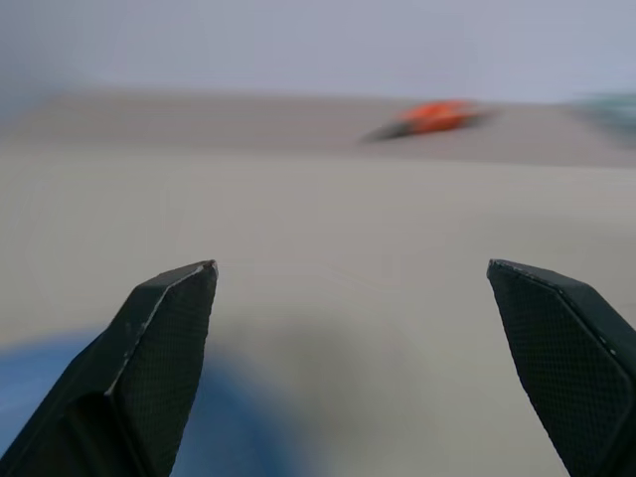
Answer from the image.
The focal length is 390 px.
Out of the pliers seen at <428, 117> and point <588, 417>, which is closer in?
Point <588, 417>
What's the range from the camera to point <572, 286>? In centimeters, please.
7.5 cm
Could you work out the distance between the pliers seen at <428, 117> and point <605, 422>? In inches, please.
18.6 in
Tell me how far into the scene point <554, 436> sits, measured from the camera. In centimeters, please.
7.3 cm
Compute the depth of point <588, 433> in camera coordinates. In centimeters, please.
6.4 cm
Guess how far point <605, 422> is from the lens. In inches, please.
2.4 in
